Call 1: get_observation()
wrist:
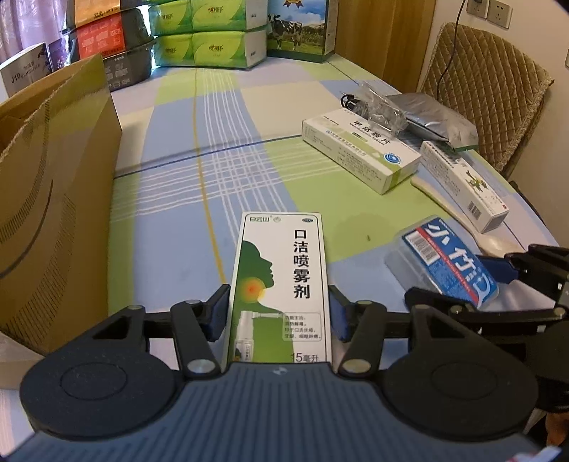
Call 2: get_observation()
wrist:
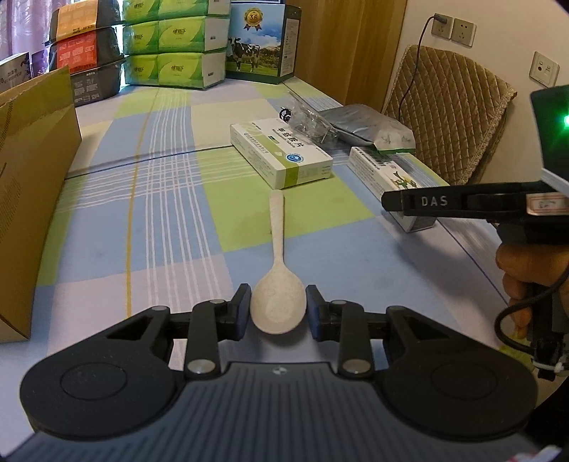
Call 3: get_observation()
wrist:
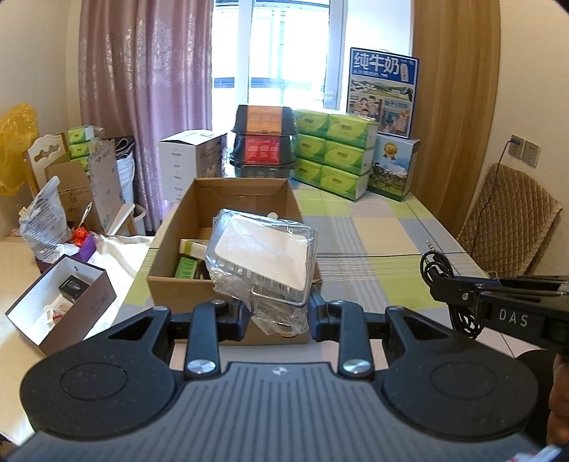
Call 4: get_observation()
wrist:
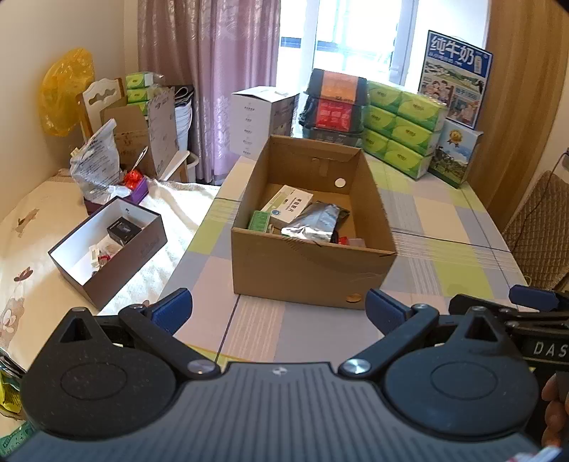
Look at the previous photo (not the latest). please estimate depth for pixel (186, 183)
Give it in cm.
That's 67.2 cm.
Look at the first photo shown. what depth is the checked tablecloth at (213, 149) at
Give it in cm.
I'd estimate 28.6 cm.
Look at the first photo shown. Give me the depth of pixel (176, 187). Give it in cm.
Estimated at 24.6 cm.
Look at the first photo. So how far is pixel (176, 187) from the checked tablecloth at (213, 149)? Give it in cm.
6.9 cm
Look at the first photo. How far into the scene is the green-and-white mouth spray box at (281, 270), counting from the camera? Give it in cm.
14.9 cm from the camera.
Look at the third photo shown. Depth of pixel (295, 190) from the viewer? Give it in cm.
It's about 84.7 cm away.
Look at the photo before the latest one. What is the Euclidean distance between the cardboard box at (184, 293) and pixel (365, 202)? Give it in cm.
Straight line: 65.7 cm.
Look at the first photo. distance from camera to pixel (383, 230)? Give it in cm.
The depth is 21.4 cm.
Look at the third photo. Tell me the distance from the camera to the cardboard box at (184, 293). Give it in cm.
About 29.2 cm.
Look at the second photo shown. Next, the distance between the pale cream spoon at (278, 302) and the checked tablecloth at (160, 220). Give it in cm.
About 13.2 cm.
